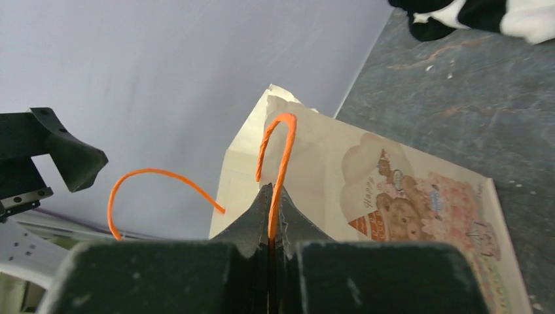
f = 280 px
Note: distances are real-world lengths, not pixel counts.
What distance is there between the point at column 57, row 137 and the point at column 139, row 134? That's roughly 40.1 cm.
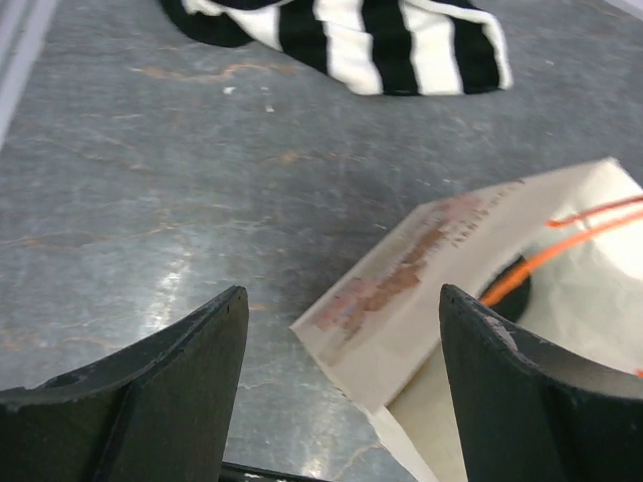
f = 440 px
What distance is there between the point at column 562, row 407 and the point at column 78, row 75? That's roughly 52.0 cm.
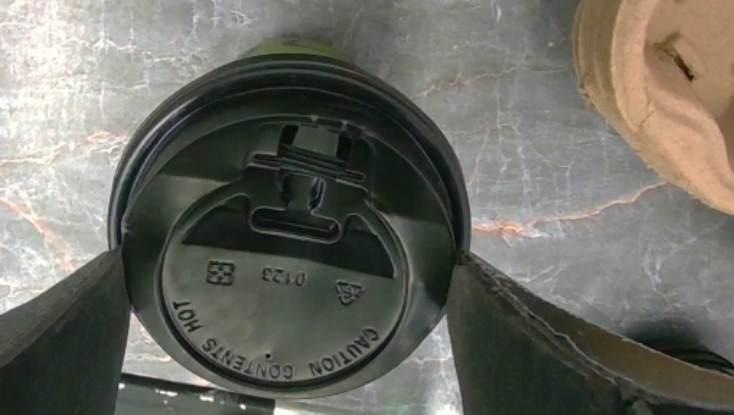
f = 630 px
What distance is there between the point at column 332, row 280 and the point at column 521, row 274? That's roughly 17.9 cm.
